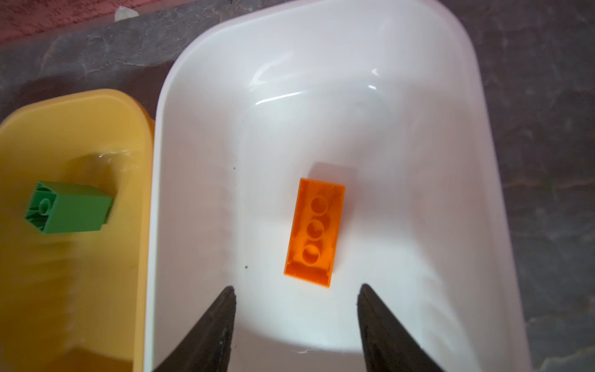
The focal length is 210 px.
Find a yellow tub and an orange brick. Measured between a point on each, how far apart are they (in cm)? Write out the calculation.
Yellow tub: at (73, 279), depth: about 19.7 cm
Orange brick: at (319, 204), depth: about 14.4 cm
Difference across the image: about 23.8 cm
Depth difference = 19.7 - 14.4 = 5.3 cm
Total distance = sqrt(difference across the image^2 + depth difference^2) = sqrt(23.8^2 + 5.3^2) = 24.4 cm
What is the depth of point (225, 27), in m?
0.120
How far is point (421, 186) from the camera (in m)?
0.134
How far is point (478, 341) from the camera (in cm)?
8.9
